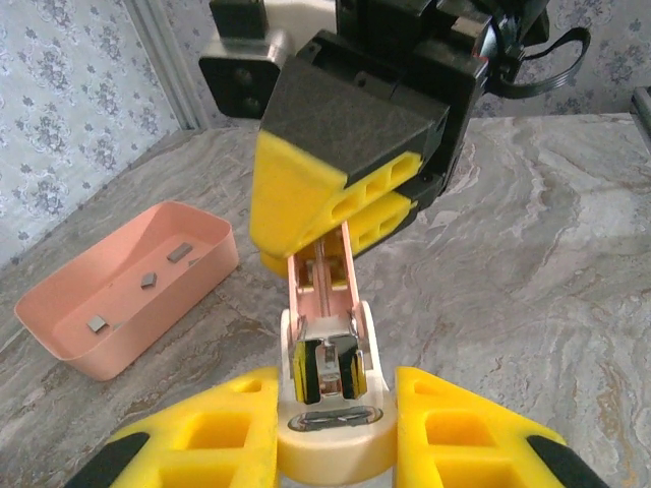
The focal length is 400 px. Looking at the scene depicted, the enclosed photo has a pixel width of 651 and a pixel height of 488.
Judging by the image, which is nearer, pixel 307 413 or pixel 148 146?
pixel 307 413

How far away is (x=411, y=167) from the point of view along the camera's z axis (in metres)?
0.139

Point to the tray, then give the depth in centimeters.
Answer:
(132, 341), 32.9 centimeters

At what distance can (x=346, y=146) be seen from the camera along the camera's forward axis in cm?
12.4

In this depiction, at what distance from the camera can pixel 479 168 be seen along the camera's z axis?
1.516 ft

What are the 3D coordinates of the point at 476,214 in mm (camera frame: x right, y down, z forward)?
(147, -31, 402)

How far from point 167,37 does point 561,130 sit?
628mm

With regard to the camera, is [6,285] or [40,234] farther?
[40,234]

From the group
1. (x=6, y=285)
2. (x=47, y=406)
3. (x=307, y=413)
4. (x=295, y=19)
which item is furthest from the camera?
(x=6, y=285)

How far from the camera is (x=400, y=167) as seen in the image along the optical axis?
0.138 metres

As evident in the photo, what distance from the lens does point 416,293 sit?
0.340 m

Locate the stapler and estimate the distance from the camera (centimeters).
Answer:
[328,305], 12.5 centimeters

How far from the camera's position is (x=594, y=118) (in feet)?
1.635

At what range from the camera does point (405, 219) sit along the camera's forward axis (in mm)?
179

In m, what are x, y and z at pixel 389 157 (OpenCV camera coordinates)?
(0.018, -0.027, 0.125)

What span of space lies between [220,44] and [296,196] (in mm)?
103

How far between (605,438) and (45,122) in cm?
68.3

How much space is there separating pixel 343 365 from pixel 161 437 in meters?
0.036

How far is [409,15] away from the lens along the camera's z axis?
0.128 m
